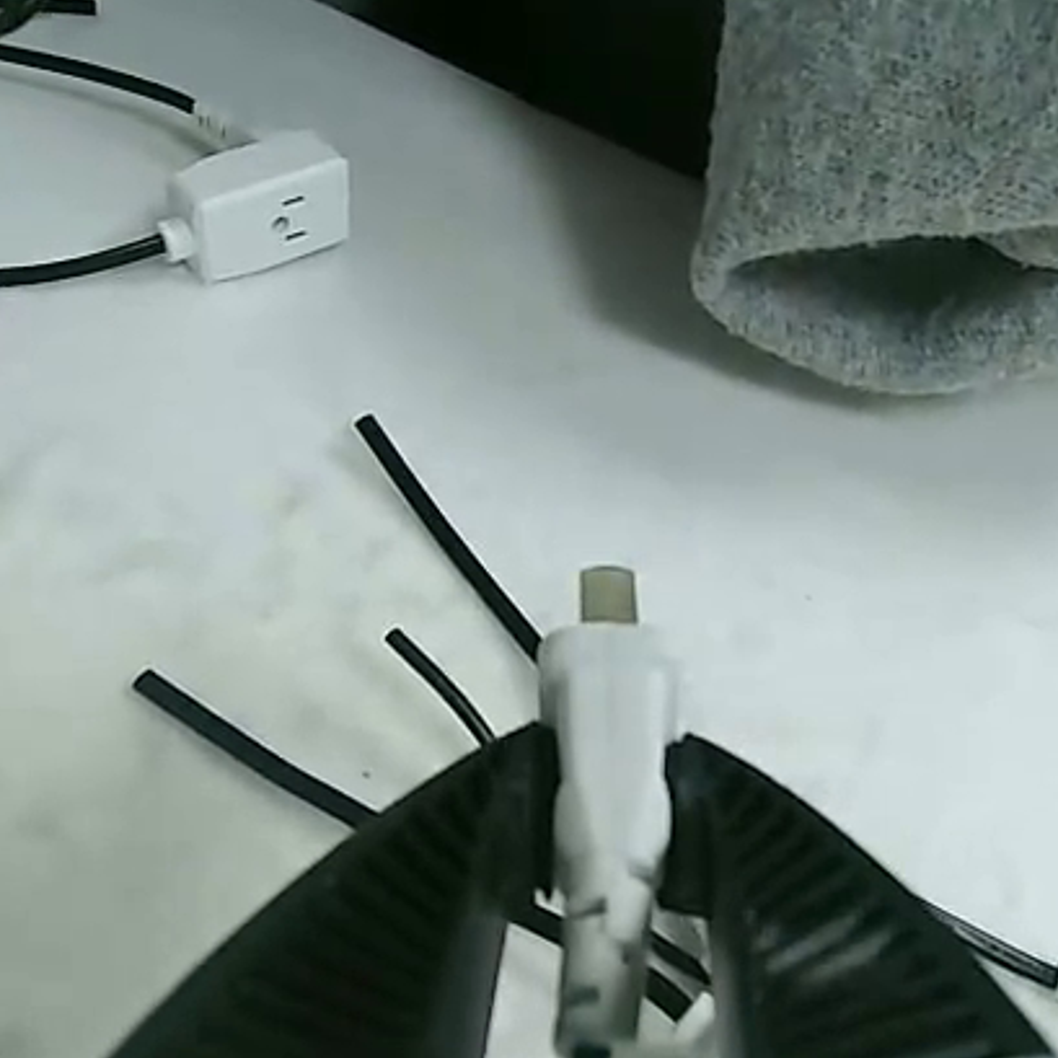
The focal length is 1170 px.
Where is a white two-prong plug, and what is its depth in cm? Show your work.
Position in the image: (601, 684)
Opposite edges: (554, 813), (665, 808)
Size in pixels = sqrt((665 - 554)^2 + (813 - 808)^2) = 111 px
Physical size ≈ 1.2 cm
Depth = focal length * physical size / size in pixels = 1170 * 1.2 / 111 = 12.6 cm
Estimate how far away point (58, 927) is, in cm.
22.3
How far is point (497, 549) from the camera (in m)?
0.31
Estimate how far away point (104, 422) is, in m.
0.31
